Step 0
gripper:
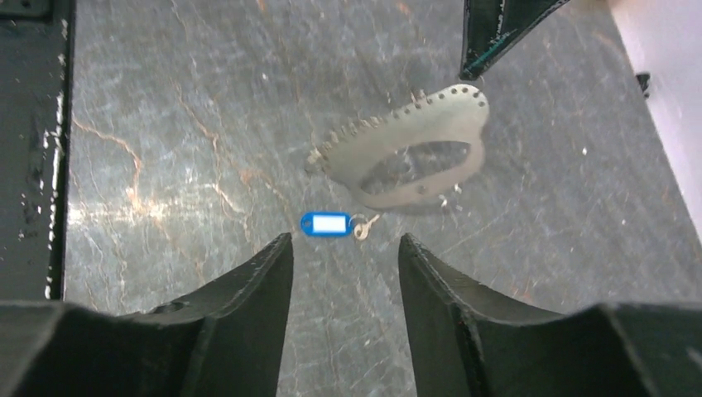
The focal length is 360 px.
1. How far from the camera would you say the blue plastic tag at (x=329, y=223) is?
About 325 mm.
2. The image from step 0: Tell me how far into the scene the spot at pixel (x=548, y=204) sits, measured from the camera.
About 407 mm.
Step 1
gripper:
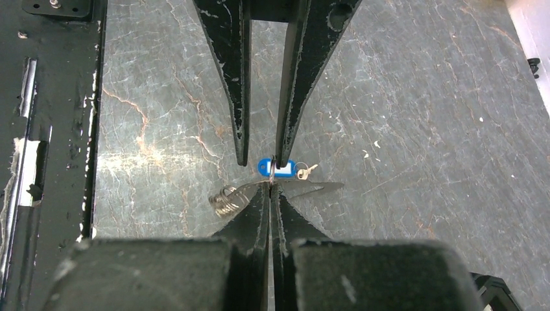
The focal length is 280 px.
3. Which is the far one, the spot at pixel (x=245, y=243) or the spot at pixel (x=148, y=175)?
The spot at pixel (x=148, y=175).
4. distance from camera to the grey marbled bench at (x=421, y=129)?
About 414 mm.
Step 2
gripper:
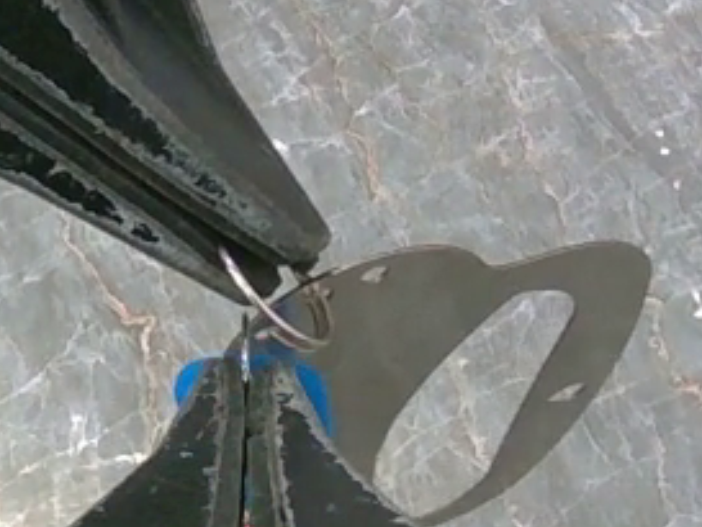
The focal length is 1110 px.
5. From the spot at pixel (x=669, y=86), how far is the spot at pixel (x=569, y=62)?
About 35 mm.
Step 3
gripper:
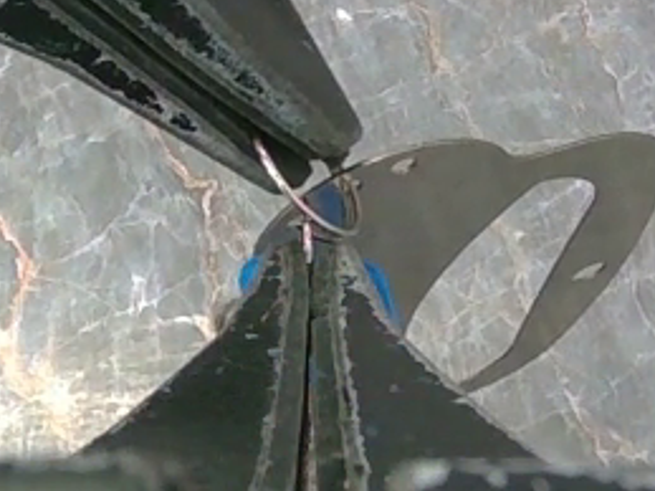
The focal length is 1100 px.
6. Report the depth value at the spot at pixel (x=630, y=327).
About 333 mm.
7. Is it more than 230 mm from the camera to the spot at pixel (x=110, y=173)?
Yes.
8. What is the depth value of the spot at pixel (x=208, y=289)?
About 354 mm.
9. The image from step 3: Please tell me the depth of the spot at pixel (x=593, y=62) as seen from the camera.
About 370 mm.
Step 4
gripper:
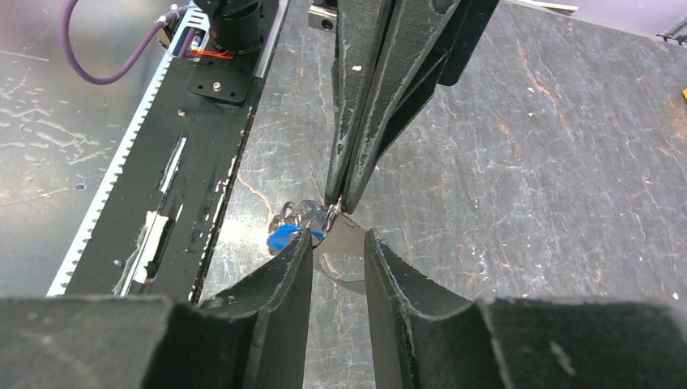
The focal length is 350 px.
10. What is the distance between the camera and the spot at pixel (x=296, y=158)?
About 419 mm.
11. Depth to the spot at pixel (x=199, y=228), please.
About 370 mm.
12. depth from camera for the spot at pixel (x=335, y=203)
About 137 mm.
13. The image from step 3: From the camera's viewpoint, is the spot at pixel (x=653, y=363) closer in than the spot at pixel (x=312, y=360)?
No.
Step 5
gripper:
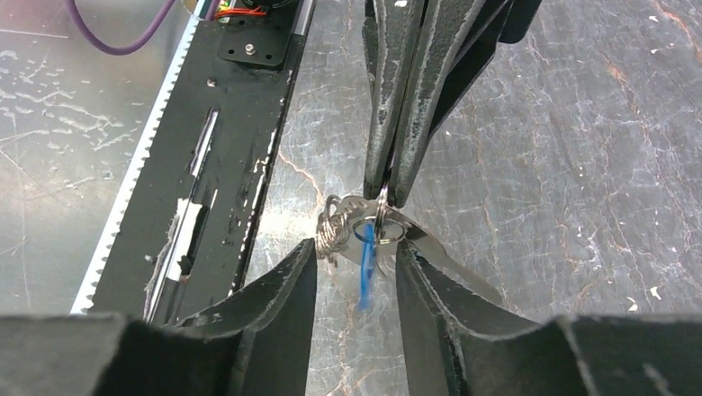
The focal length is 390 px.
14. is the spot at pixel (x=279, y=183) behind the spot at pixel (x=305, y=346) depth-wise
Yes.
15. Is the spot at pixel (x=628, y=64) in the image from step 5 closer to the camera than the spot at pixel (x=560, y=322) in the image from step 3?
No.
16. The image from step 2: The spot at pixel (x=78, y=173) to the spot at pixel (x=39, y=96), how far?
About 11 mm.
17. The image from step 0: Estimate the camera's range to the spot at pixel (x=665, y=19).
About 513 mm.
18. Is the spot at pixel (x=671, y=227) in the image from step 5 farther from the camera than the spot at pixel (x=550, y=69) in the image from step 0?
No.
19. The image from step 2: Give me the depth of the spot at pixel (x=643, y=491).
About 328 mm.
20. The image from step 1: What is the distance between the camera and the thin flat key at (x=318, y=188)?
About 352 mm.
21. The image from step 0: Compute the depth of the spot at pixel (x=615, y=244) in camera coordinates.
About 420 mm.
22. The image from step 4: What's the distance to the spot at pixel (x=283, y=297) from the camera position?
About 79 mm.
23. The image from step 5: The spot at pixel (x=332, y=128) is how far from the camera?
About 384 mm.
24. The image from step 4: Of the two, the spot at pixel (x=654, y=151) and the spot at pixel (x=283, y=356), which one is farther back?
The spot at pixel (x=654, y=151).
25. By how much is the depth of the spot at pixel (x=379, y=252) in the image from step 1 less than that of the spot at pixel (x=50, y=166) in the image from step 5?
336 mm.
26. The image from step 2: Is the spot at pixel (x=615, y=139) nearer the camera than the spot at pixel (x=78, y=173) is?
No.
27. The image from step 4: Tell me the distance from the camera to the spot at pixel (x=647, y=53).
About 599 mm.
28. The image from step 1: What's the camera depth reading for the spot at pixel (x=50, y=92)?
About 313 mm.
